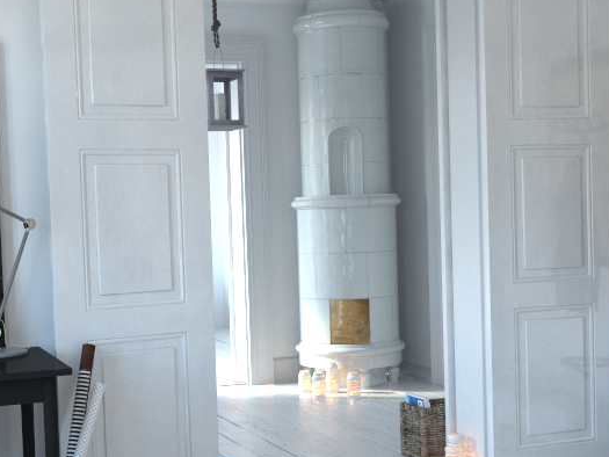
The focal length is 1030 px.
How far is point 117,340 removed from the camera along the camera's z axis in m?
3.86

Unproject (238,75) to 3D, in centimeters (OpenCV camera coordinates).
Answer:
(-36, -83, 565)

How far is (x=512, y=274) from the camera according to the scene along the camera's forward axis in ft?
15.2

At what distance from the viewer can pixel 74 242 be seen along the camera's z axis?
12.4 feet

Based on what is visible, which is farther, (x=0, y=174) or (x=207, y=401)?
(x=207, y=401)

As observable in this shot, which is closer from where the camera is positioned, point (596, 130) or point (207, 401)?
point (207, 401)

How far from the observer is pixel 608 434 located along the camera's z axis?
4847 millimetres

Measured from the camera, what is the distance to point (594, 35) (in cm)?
481

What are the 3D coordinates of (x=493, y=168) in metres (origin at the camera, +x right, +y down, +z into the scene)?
(0.82, -0.26, 4.60)

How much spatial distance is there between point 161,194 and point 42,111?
0.56 meters

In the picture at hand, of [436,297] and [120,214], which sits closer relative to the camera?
[120,214]

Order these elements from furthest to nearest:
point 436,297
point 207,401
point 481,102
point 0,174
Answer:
point 436,297 → point 481,102 → point 207,401 → point 0,174

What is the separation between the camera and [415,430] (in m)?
5.09

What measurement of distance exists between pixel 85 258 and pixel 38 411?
2.08 feet

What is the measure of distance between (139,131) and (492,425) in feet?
6.65

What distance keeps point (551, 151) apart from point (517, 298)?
0.67 metres

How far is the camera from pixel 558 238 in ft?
15.5

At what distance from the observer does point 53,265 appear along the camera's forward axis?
373 centimetres

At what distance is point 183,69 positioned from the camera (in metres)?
4.03

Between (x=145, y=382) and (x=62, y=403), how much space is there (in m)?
0.35

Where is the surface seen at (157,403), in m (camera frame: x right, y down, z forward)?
(-0.57, 0.68, 3.95)

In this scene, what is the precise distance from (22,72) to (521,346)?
8.05 ft

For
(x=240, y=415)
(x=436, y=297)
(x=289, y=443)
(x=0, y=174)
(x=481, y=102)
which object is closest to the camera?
(x=0, y=174)
